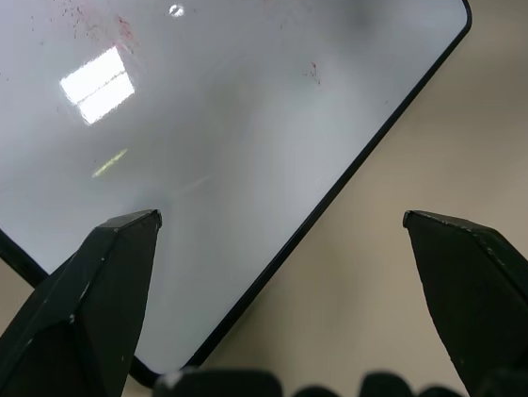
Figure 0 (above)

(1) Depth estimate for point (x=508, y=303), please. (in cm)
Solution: 7 centimetres
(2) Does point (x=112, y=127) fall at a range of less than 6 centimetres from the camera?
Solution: No
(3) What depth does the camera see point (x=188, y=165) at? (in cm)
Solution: 13 centimetres
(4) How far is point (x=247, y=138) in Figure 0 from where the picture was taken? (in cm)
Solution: 14 centimetres
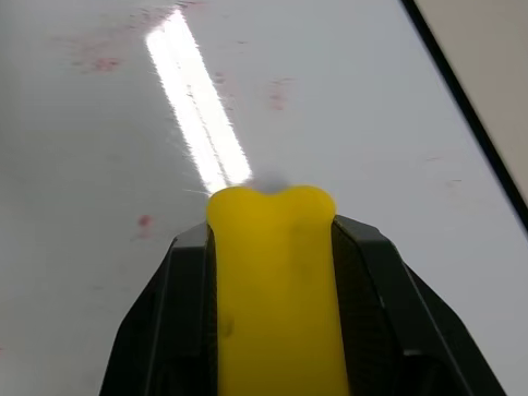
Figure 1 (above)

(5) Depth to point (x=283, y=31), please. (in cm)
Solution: 14 centimetres
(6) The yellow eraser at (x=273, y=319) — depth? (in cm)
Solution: 8 centimetres
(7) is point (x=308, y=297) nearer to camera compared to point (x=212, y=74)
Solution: Yes
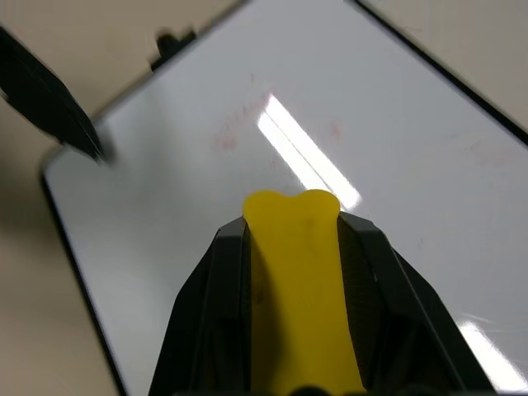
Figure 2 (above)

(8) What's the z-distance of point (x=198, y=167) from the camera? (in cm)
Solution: 16 centimetres
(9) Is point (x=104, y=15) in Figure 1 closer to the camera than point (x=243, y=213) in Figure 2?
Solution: No
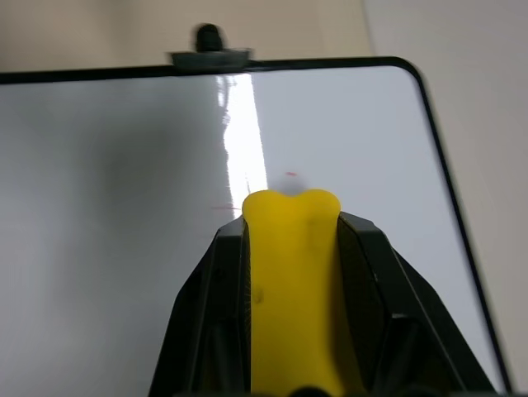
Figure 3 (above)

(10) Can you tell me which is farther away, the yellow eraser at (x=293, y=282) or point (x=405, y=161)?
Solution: Point (x=405, y=161)
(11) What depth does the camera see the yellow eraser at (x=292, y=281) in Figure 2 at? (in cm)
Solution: 9 centimetres
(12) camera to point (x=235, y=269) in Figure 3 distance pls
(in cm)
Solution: 7 centimetres
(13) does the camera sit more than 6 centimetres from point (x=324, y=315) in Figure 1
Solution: Yes
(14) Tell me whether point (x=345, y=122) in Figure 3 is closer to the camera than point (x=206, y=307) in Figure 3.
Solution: No
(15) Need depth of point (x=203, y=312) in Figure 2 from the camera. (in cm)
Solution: 6 centimetres
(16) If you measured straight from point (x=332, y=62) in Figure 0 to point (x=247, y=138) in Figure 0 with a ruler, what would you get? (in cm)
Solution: 6 centimetres
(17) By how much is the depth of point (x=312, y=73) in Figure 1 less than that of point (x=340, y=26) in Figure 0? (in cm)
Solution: 4 centimetres
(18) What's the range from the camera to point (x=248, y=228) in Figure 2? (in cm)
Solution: 9 centimetres
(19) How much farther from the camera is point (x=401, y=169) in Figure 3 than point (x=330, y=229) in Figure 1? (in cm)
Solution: 3 centimetres
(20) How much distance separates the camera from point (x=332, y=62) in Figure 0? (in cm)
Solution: 17 centimetres
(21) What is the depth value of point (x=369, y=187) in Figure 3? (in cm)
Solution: 12 centimetres
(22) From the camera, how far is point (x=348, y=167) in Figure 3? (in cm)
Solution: 12 centimetres
